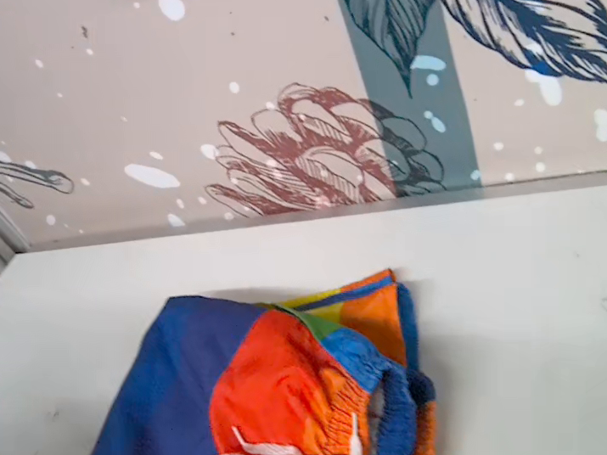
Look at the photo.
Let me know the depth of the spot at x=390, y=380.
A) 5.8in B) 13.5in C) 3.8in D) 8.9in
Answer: B)
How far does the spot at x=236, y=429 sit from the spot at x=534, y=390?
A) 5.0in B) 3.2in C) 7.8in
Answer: C)
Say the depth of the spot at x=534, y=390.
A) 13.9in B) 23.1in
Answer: A)
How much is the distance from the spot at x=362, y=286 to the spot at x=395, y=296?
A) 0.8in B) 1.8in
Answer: B)
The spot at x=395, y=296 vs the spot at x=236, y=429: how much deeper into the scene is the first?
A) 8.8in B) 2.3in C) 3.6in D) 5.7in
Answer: B)
